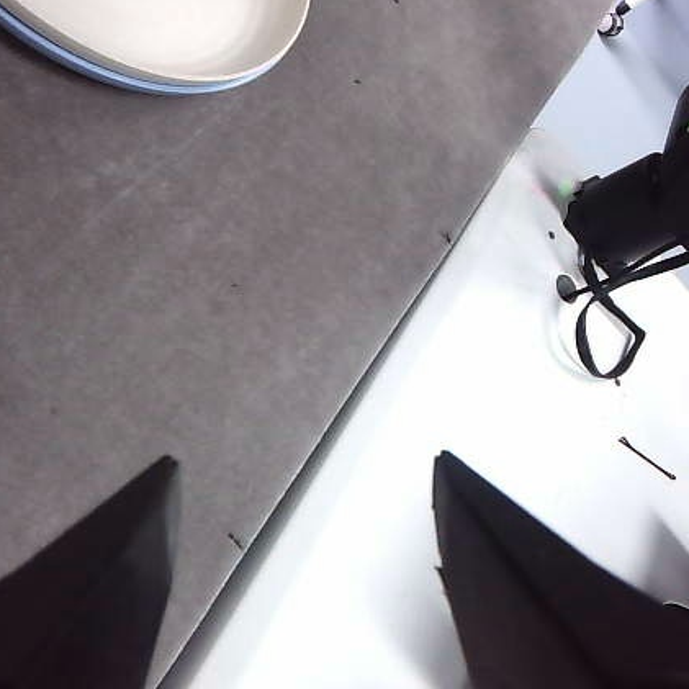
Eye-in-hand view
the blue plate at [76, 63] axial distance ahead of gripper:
23.5 cm
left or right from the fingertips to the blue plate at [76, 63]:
left
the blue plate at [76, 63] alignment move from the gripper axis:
left: 10.2 cm, up: 5.3 cm
